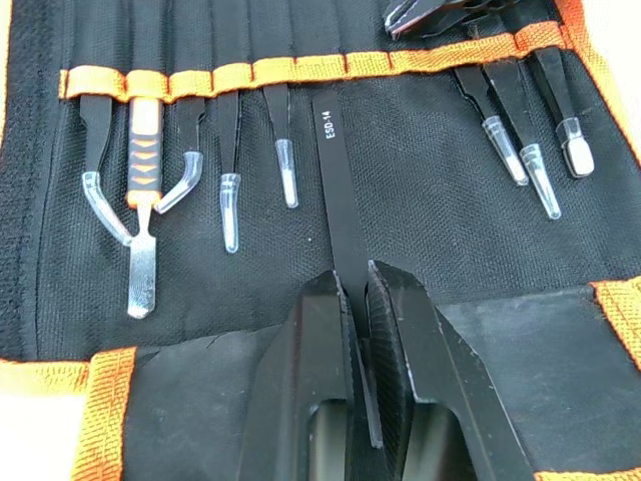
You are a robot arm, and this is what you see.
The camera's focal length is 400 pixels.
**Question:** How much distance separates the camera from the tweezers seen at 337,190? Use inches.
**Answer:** 4.6

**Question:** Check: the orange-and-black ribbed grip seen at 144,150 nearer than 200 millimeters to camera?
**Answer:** yes

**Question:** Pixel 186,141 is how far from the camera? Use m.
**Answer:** 0.123

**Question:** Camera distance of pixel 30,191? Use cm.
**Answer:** 11.1

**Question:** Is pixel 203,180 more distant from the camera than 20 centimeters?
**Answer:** no

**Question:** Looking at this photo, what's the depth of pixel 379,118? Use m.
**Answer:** 0.130

